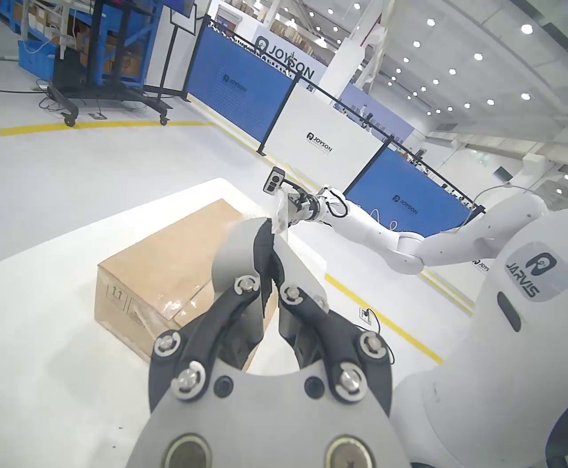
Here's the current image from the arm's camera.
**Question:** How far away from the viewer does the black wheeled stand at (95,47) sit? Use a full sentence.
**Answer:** The black wheeled stand at (95,47) sits 1.66 m from the camera.

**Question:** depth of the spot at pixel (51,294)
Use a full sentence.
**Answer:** The depth at the spot at pixel (51,294) is 0.34 m.

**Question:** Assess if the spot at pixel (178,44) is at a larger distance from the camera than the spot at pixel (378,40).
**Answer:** No

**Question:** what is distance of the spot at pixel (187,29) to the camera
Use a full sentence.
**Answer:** The depth of the spot at pixel (187,29) is 2.22 m.

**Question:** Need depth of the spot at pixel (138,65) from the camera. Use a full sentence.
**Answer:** The camera sees the spot at pixel (138,65) at a depth of 2.40 m.

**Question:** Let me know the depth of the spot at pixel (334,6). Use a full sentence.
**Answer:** The spot at pixel (334,6) is at a depth of 4.51 m.

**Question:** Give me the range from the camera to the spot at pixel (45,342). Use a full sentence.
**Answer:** The camera is separated from the spot at pixel (45,342) by 0.29 m.

